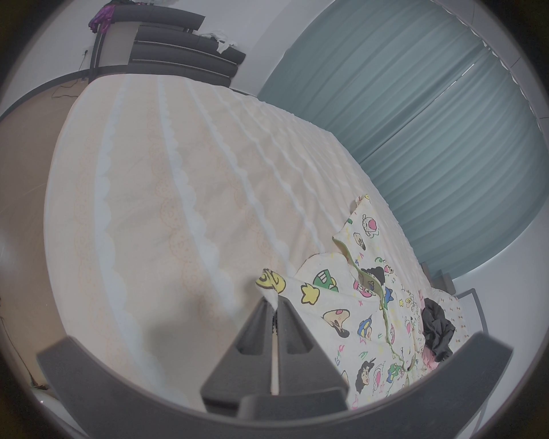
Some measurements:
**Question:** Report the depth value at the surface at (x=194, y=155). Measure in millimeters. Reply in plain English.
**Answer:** The depth of the surface at (x=194, y=155) is 163 mm.

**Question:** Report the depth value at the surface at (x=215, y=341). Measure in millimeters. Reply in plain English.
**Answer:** The depth of the surface at (x=215, y=341) is 85 mm.

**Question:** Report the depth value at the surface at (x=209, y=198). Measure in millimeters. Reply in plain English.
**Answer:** The depth of the surface at (x=209, y=198) is 146 mm.

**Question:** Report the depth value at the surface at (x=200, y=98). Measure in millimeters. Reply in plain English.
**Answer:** The depth of the surface at (x=200, y=98) is 250 mm.

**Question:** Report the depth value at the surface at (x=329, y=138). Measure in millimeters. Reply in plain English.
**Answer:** The depth of the surface at (x=329, y=138) is 860 mm.

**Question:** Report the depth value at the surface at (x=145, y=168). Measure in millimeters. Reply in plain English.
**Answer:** The depth of the surface at (x=145, y=168) is 116 mm.

